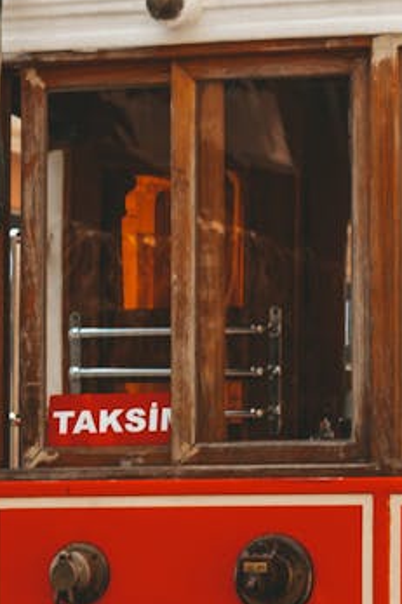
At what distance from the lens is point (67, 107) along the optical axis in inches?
465

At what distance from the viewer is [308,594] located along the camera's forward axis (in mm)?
11167

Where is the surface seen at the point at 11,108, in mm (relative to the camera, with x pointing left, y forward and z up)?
(462, 11845, 471)

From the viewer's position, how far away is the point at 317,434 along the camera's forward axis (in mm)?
11435

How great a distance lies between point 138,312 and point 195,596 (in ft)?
2.65

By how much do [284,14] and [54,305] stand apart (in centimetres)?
94

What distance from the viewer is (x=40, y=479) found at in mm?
11573

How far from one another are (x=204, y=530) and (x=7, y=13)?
1402 mm

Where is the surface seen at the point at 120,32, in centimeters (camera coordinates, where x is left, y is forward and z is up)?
(19, 1163, 65)

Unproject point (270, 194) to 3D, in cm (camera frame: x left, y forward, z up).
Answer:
(-17, 1158, 26)

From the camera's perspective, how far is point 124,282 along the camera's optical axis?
11.8 metres

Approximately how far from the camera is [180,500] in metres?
11.3

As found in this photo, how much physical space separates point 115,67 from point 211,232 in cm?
47

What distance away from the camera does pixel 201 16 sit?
1150cm

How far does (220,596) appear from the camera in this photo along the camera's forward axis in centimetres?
1124

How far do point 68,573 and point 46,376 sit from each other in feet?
2.11

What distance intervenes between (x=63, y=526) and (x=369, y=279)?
938 mm

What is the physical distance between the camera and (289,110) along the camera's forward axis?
11542 millimetres
